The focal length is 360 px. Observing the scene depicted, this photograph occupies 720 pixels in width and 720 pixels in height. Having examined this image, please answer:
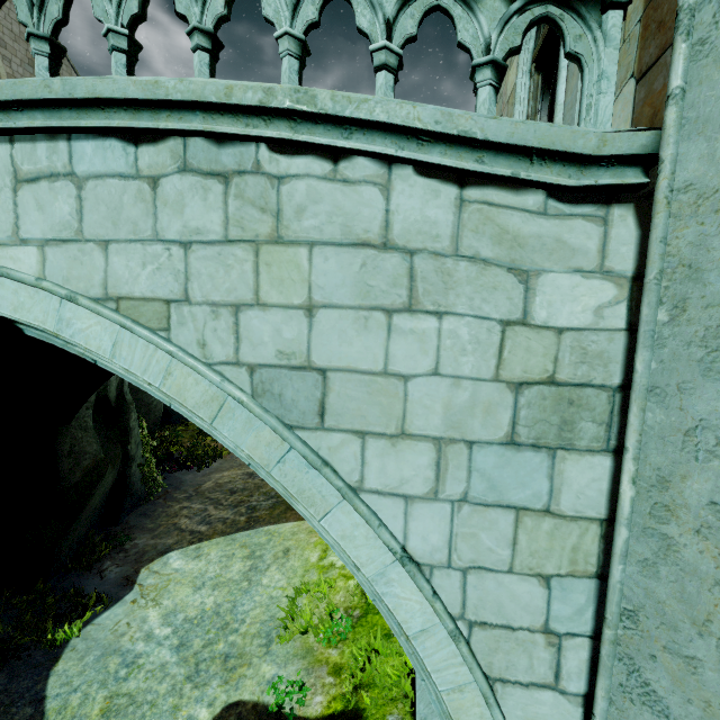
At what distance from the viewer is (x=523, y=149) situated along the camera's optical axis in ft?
6.68

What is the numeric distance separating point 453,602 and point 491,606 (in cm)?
25

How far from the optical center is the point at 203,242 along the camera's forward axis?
254 centimetres

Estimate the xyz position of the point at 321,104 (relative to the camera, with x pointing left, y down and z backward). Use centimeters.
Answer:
(23, -153, -216)

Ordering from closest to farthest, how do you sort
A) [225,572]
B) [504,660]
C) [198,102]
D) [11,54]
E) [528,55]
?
[198,102], [504,660], [528,55], [225,572], [11,54]

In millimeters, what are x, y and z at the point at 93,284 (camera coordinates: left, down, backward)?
(1991, -568, -2693)

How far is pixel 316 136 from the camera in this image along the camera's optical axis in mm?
2258

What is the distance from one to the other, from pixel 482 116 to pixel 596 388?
69.0 inches

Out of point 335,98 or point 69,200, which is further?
point 69,200

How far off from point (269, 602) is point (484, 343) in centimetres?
667

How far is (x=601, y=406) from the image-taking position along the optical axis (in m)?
2.24

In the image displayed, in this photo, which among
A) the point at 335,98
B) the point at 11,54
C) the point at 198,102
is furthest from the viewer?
the point at 11,54

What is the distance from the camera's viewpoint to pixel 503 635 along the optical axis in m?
2.48

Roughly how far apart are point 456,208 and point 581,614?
2788 millimetres

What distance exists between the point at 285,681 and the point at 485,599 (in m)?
4.41

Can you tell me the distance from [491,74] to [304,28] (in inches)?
52.4

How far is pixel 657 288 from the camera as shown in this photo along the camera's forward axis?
1.80m

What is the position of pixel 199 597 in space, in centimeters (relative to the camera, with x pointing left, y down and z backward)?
(304, 451, -682)

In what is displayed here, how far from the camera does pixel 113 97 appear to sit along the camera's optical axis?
2354 mm

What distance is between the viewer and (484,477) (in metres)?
2.40

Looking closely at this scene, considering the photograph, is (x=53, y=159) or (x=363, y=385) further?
(x=53, y=159)

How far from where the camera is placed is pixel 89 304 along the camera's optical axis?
8.64 ft

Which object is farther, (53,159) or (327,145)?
(53,159)
